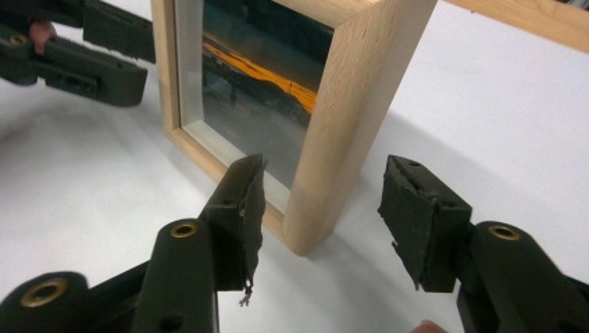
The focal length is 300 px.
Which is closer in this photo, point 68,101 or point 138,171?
point 138,171

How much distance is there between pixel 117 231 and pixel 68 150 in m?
0.080

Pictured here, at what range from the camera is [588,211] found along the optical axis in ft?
0.520

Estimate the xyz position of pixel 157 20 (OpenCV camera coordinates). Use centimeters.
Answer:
(-6.0, -6.5, 13.3)

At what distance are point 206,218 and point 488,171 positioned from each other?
0.170 metres

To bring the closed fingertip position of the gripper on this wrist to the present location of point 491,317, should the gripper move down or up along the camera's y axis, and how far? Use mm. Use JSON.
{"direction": "down", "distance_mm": 23}

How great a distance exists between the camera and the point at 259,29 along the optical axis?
4.82 inches

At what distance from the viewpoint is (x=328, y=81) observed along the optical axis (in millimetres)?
97

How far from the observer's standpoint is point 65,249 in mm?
169

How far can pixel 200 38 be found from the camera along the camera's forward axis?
0.477 ft

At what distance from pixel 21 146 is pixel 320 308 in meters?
0.232

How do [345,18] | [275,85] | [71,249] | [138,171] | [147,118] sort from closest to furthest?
[345,18] → [275,85] → [71,249] → [138,171] → [147,118]

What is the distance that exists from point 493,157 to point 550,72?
3.69 inches

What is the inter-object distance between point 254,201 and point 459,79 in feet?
0.649

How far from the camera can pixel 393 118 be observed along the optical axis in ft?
0.662

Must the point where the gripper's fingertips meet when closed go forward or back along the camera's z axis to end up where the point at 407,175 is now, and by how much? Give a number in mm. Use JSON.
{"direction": "back", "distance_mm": 23}

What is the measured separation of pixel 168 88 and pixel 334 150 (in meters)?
0.104

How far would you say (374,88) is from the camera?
0.094m

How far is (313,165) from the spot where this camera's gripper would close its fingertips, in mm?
8

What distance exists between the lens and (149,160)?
198 mm

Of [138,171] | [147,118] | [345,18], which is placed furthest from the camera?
[147,118]

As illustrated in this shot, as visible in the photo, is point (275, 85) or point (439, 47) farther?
point (439, 47)

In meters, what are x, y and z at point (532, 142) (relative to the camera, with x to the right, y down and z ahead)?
(0.146, -0.015, 0.184)

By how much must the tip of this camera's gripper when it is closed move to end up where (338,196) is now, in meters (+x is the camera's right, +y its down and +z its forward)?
(0.010, 0.007, 0.020)

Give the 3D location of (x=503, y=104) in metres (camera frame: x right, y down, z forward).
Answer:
(0.140, -0.041, 0.201)

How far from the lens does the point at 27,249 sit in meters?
0.171

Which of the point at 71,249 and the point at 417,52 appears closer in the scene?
the point at 71,249
